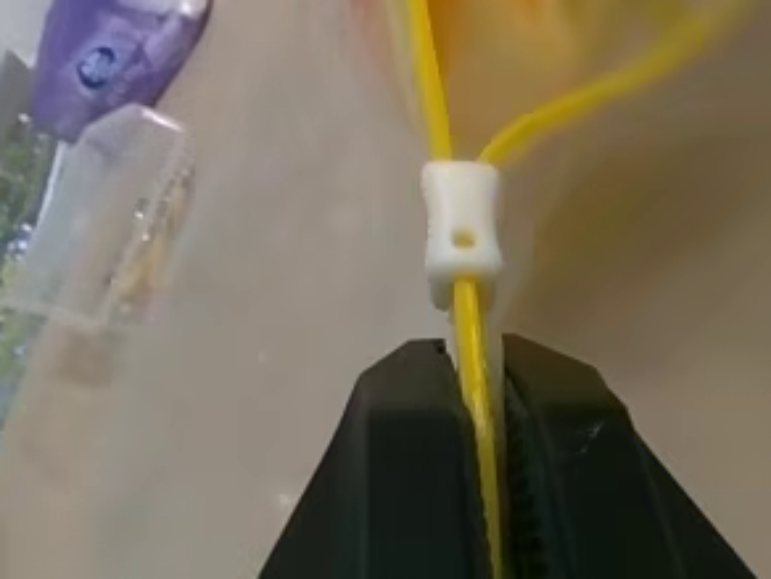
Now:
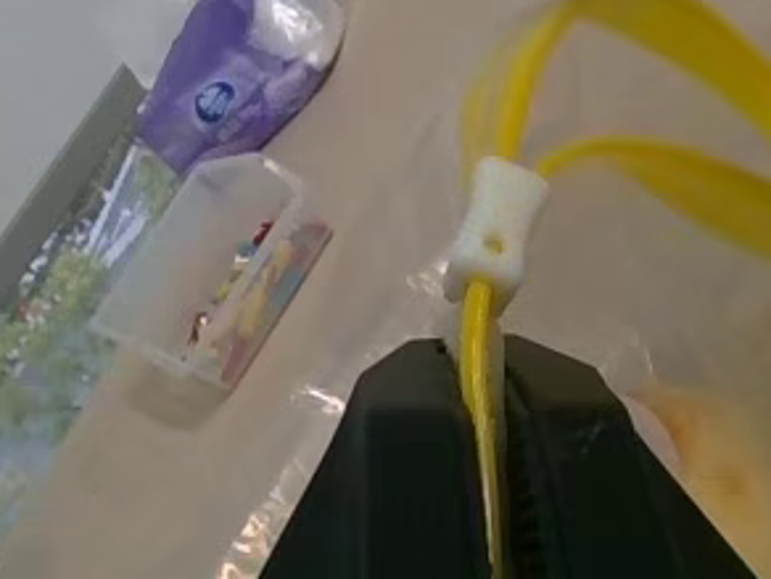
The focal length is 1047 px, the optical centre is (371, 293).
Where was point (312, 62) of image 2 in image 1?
[186, 11]
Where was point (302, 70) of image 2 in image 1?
[177, 21]
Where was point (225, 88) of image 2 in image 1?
[106, 52]
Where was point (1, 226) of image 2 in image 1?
out of view
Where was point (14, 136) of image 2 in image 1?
out of view
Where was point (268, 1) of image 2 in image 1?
out of view
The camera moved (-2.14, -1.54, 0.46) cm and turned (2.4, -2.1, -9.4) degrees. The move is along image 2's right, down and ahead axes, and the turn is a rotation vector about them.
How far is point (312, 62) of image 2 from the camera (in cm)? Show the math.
Match in image 1: (186, 11)
Lens distortion: small
Without the rotation = (186, 11) rotated by (-2.4, 2.1, 9.4) degrees = (271, 36)
Parallax in x = 271 - 312 = -41 px
Pixels from centre = 271 - 371 = -100 px
Depth = (focal length × move right - pixels from centre × move ahead) / parallax = (1047 × (-2.14) - (-100) × 0.46) / (-41) = (-2240.58 - (-46)) / (-41) = -2194.58 / (-41) = 53.5 cm
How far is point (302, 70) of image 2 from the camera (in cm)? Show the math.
Match in image 1: (177, 21)
Lens distortion: small
Without the rotation = (177, 21) rotated by (-2.4, 2.1, 9.4) degrees = (261, 44)
Parallax in x = 261 - 302 = -41 px
Pixels from centre = 261 - 371 = -110 px
Depth = (focal length × move right - pixels from centre × move ahead) / parallax = (1047 × (-2.14) - (-110) × 0.46) / (-41) = (-2240.58 - (-50.6)) / (-41) = -2189.98 / (-41) = 53.4 cm
